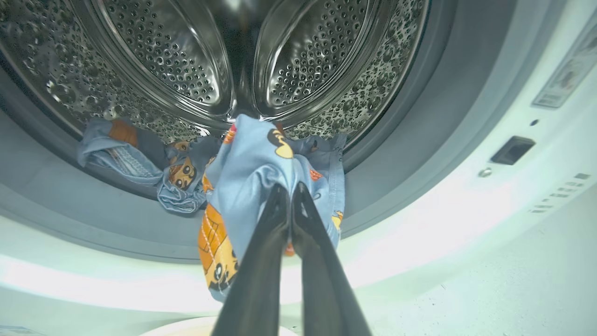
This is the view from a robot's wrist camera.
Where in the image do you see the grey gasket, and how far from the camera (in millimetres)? column 401, row 153, 175 mm
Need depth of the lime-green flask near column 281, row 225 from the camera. I don't see the lime-green flask anywhere in the frame.
